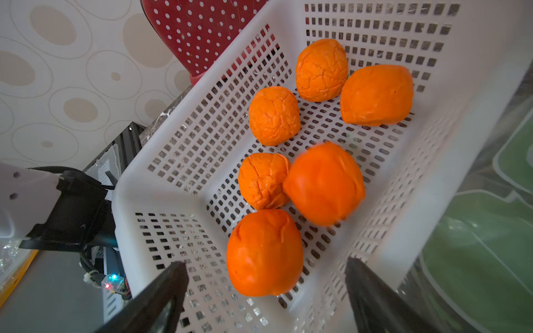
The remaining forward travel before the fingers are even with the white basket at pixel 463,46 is 12.7 centimetres.
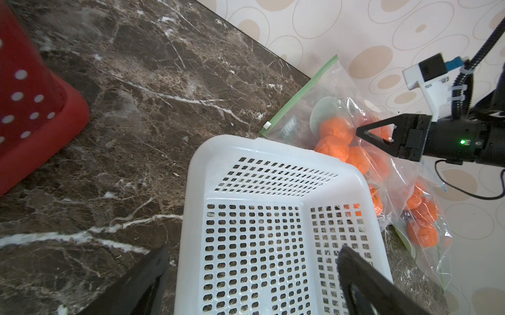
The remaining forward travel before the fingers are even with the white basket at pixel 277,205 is 16.4 centimetres.
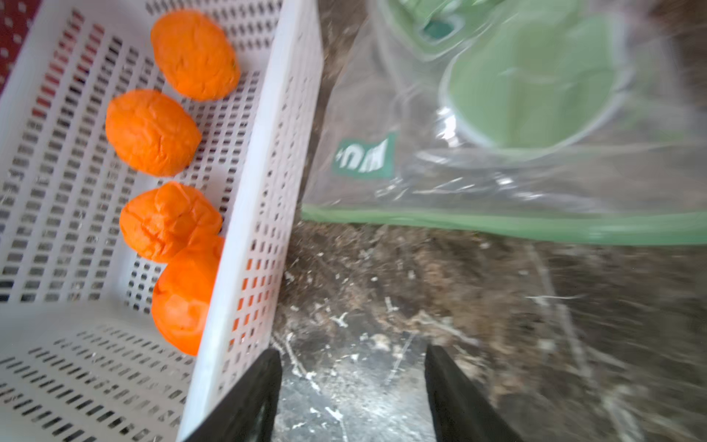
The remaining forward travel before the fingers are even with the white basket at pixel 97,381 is 4.0 centimetres.
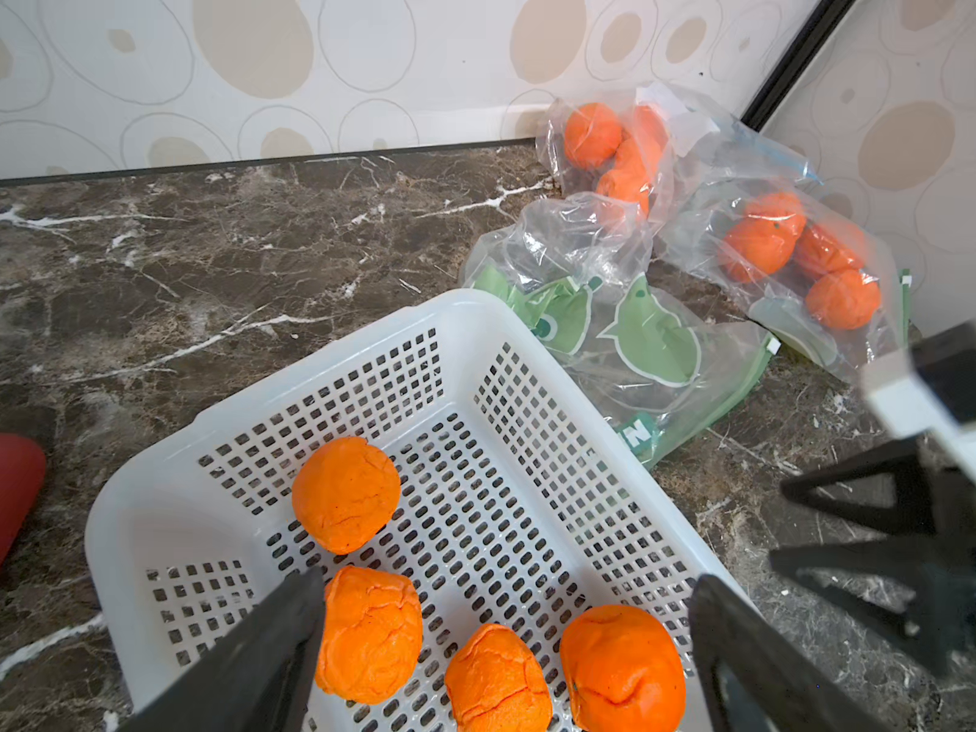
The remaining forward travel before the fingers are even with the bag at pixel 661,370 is 24.1 centimetres.
